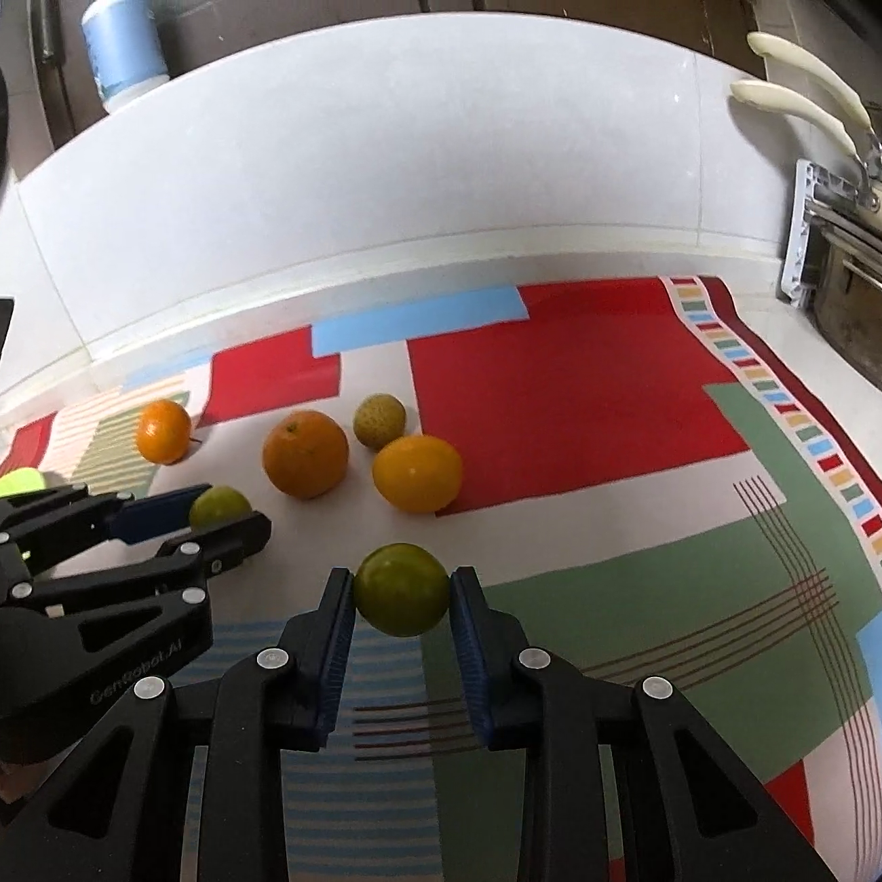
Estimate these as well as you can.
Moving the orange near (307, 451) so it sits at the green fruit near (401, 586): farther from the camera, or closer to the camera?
Closer
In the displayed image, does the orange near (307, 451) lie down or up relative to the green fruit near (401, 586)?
Up
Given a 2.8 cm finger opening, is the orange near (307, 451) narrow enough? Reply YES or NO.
NO
